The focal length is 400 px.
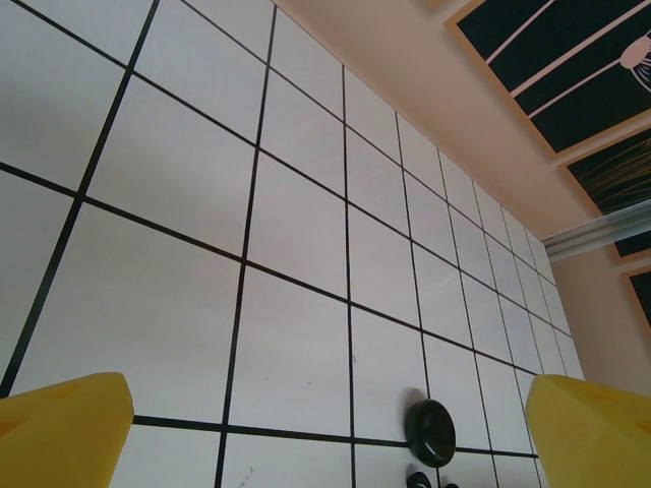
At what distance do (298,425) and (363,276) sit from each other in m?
0.142

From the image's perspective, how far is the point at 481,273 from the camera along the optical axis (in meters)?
0.535

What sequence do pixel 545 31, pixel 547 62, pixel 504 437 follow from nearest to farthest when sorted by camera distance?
pixel 504 437, pixel 545 31, pixel 547 62

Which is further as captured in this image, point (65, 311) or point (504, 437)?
point (504, 437)

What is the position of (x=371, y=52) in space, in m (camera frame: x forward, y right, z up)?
(0.494, 0.060, 0.239)

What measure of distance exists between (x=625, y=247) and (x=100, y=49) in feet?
3.006

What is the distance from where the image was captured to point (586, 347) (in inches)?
30.15

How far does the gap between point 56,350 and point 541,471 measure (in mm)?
499

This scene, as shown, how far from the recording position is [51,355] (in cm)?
17.1

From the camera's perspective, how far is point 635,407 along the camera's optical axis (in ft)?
0.236

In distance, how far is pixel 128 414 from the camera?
0.093 metres

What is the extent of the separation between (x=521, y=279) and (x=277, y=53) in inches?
19.91

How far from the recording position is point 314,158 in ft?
1.187

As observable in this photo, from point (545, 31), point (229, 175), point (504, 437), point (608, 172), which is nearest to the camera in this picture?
point (229, 175)

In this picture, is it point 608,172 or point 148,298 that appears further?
point 608,172

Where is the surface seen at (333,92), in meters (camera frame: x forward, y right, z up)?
(0.432, 0.010, 0.166)

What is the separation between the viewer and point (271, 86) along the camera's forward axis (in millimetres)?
355

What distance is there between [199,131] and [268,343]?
15.1 cm

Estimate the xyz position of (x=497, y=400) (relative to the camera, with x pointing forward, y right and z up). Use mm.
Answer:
(437, 191, -168)

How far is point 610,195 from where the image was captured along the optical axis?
2.424 ft

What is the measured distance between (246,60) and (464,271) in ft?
1.132

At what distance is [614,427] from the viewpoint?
6.6 cm

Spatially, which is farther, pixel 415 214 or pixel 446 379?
pixel 415 214
